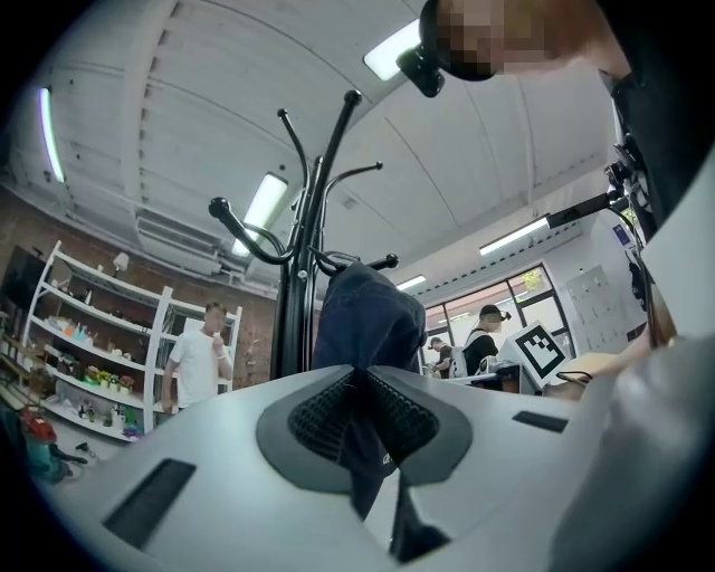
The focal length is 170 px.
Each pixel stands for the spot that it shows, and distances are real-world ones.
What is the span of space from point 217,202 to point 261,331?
3183 mm

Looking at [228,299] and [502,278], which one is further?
[502,278]

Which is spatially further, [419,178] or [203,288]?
[203,288]

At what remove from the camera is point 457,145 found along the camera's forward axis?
48.72 inches

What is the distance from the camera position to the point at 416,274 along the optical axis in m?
3.260

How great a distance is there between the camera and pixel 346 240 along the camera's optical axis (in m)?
2.394

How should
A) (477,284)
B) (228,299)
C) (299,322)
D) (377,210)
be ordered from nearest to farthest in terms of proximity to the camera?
1. (299,322)
2. (377,210)
3. (228,299)
4. (477,284)

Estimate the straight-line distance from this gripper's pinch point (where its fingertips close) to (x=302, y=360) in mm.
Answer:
106

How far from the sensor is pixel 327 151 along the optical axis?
18.4 centimetres

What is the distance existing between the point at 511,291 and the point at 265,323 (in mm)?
5182

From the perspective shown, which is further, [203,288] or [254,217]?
[203,288]

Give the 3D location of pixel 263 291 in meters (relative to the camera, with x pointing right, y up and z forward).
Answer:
(-1.708, -0.121, 2.724)

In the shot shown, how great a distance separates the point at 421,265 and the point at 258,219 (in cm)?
253.3

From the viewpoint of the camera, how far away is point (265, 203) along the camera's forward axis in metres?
1.284

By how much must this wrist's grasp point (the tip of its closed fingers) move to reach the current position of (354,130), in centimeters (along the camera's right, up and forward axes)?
(-5.3, 119.6, 88.9)

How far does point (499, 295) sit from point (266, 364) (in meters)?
5.040

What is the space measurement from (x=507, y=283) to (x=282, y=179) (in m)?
4.556

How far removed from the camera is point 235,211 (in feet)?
5.576

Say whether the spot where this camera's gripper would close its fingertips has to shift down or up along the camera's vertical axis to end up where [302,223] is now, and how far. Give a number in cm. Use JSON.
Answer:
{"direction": "up", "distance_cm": 14.5}

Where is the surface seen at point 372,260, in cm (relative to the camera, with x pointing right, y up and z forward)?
(20.5, 40.5, 291.2)

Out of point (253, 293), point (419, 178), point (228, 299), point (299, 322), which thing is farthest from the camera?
point (253, 293)

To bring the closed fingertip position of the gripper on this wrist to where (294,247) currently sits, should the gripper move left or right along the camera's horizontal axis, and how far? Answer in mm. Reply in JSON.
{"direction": "left", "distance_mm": 101}

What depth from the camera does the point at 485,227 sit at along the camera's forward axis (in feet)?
6.668

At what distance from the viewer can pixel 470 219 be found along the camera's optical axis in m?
2.131

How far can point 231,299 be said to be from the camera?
8.216 ft

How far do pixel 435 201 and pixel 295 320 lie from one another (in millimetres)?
2208

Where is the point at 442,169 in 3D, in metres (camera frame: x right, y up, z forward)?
(0.863, 1.211, 1.480)
